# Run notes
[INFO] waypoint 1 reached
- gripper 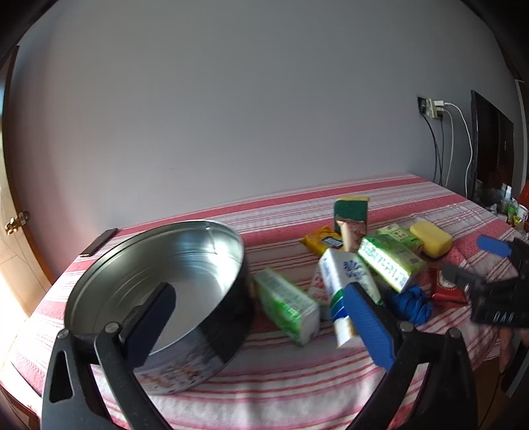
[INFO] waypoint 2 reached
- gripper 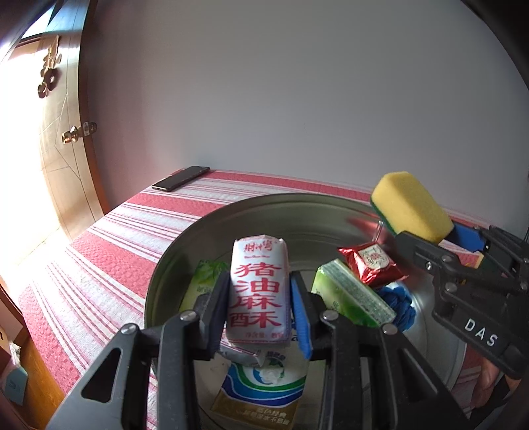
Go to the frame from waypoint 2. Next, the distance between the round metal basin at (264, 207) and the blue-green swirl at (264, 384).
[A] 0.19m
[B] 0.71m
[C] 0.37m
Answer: [A] 0.19m
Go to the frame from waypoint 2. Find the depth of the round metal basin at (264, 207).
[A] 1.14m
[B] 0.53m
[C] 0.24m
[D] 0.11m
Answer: [C] 0.24m
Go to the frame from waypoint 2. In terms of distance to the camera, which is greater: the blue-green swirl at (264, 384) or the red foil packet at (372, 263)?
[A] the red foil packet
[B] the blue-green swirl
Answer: [A] the red foil packet
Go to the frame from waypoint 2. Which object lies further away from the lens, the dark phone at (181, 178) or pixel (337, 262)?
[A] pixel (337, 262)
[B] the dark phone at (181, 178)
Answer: [B] the dark phone at (181, 178)
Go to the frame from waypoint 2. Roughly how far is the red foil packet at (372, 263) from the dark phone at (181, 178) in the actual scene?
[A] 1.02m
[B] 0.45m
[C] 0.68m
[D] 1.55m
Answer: [B] 0.45m
